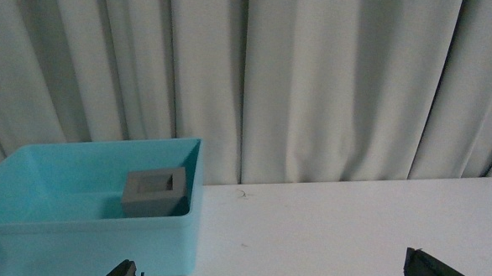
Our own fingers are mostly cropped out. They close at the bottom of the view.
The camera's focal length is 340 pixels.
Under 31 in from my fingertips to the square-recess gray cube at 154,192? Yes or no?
Yes
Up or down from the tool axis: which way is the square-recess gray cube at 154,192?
Down
